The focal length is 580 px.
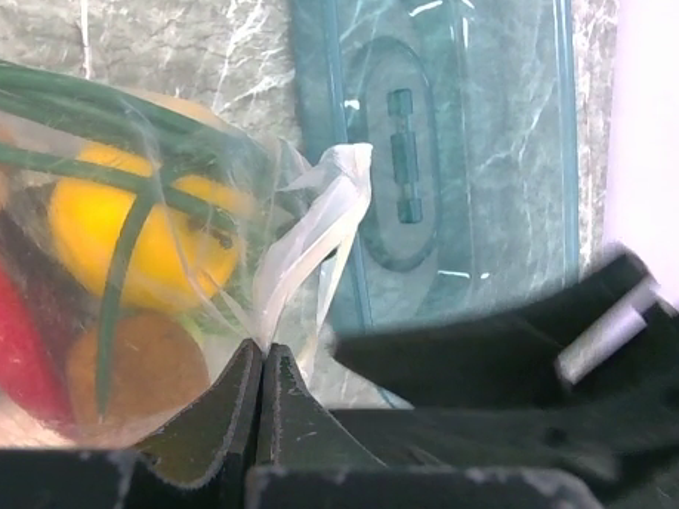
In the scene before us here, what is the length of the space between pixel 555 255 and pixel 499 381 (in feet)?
1.47

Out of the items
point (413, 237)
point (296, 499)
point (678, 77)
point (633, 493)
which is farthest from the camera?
point (678, 77)

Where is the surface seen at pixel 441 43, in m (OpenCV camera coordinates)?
(0.084, -0.174, 0.497)

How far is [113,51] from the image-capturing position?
319 millimetres

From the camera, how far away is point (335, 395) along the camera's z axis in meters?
0.44

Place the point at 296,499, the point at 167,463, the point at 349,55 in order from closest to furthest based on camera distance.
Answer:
the point at 296,499, the point at 167,463, the point at 349,55

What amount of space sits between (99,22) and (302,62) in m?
0.14

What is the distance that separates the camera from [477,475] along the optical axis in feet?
0.11

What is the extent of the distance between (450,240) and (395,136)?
111mm

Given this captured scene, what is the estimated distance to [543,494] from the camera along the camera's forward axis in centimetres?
3.3

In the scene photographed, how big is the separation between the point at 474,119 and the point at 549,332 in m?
0.35

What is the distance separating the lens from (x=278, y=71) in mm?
393

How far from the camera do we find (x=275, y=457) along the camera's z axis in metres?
0.07

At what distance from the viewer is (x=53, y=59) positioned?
299 millimetres

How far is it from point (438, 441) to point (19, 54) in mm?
274

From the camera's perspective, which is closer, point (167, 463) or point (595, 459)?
point (167, 463)

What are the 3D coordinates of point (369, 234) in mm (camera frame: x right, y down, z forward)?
(22, -15, 456)

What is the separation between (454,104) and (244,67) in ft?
0.69

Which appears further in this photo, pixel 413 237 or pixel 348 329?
pixel 413 237

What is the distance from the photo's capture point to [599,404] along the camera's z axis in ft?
0.57

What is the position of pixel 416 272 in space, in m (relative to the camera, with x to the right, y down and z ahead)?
(0.064, 0.016, 0.496)

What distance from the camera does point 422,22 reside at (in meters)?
0.48

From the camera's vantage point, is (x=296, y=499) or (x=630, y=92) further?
(x=630, y=92)
